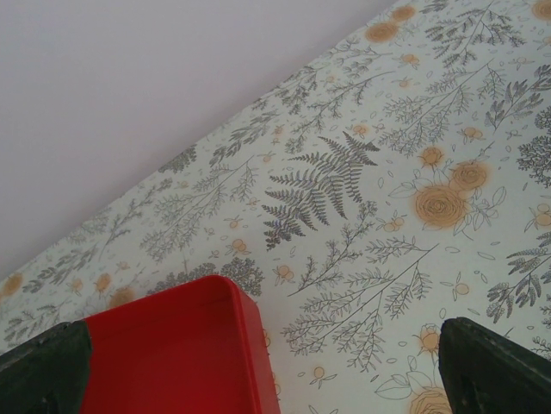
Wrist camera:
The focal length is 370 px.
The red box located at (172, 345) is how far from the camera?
34.5 cm

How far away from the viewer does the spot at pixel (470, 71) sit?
41.0 cm

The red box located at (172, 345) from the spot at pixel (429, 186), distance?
28.2 cm

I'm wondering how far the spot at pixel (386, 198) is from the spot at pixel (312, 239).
8.1 cm

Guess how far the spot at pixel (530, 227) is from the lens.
31.1 cm

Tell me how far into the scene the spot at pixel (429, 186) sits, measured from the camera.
35.5 cm

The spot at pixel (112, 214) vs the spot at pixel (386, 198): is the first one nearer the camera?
no

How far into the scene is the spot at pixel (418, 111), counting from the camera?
40.3 cm

